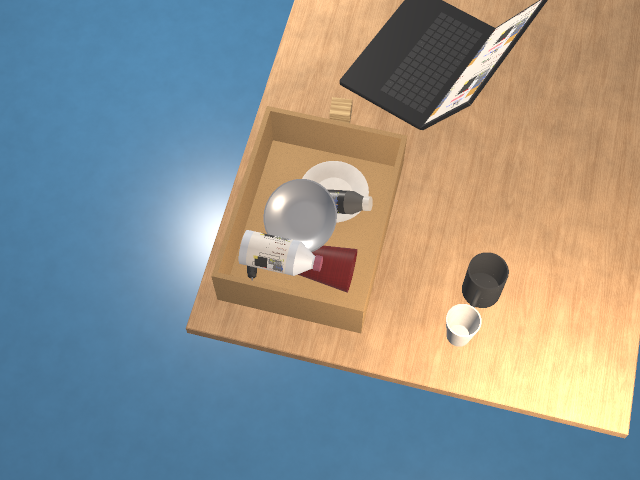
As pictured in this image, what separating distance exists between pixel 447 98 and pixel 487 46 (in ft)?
0.539

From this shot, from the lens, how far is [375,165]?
2.132m

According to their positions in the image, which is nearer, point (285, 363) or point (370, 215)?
point (370, 215)

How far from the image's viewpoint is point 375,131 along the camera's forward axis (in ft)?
6.668

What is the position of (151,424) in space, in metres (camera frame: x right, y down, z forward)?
(-0.484, 0.530, 2.833)

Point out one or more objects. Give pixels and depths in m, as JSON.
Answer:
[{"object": "bowl", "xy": [301, 213], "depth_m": 1.983}, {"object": "cube", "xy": [341, 109], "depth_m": 2.145}]

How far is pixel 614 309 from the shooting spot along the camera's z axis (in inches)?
78.32

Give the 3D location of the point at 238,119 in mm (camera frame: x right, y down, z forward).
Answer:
(-271, -401, 3279)

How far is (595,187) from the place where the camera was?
2111mm

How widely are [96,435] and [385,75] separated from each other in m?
1.357

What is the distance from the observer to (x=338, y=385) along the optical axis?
288.2 cm

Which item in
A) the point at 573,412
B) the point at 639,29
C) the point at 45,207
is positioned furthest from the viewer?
the point at 45,207

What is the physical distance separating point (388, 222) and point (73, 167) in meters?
1.494

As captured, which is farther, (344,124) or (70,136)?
(70,136)

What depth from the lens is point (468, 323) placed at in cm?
195.0

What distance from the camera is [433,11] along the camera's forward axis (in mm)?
2300

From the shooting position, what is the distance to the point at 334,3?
2326 millimetres

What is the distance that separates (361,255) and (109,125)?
1516 mm
